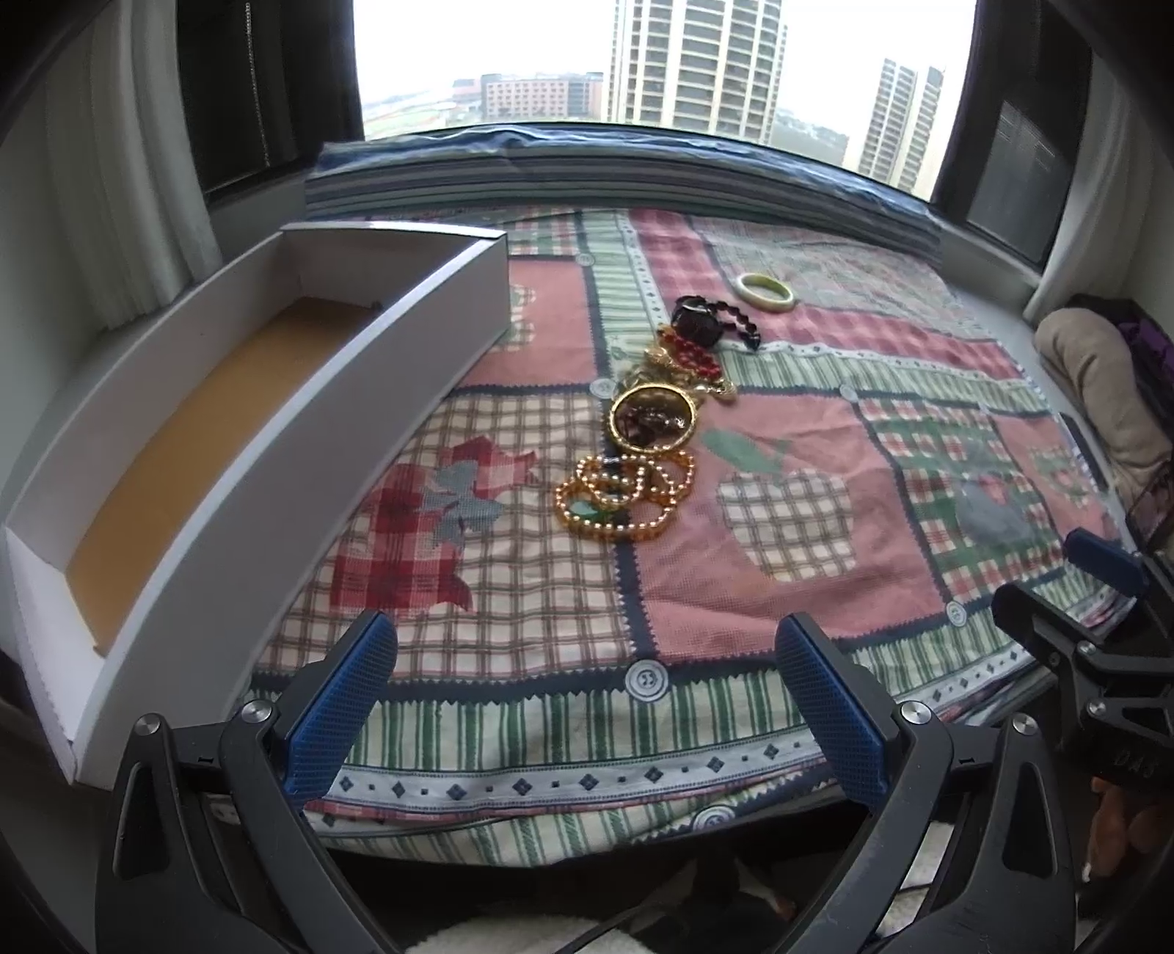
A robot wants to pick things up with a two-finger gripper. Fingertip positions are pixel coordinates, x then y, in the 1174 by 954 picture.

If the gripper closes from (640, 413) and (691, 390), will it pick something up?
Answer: No

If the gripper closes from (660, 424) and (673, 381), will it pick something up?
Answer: Yes

